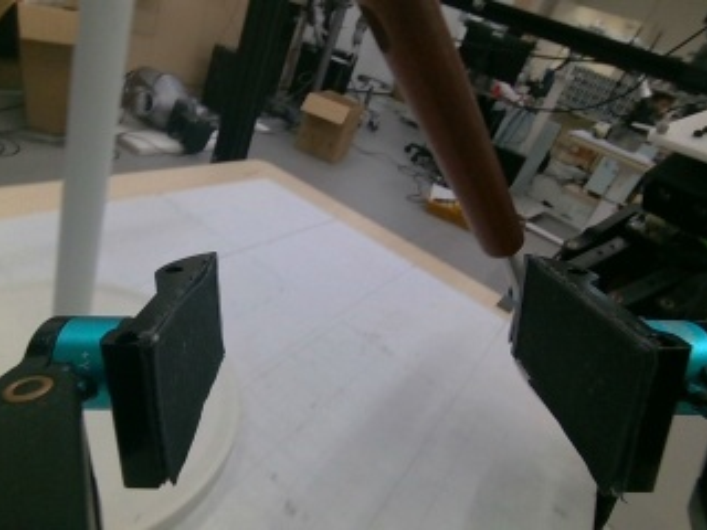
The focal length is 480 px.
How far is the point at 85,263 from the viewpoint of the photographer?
0.23 meters

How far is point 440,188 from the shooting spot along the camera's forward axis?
3063 millimetres

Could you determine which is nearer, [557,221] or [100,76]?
[100,76]

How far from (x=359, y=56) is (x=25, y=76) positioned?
302.2 centimetres

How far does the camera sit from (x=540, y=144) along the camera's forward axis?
11.962ft

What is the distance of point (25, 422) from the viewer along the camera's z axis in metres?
0.06

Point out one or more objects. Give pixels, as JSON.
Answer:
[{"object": "handle", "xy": [440, 109]}]

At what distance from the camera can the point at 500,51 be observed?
11.977 ft

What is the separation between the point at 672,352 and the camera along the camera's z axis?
0.07m

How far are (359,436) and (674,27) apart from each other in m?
5.20

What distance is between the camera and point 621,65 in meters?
0.97

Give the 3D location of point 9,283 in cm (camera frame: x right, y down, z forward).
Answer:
(-23.9, 1.3, 31.7)

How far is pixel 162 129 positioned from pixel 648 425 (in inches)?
103.69

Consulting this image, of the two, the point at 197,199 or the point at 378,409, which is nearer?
the point at 378,409

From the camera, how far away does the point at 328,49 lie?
142.10 inches

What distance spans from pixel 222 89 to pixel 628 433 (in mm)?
3424

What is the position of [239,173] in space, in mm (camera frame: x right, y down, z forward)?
(-169, -136, 702)

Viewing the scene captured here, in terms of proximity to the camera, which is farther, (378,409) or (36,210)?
(36,210)
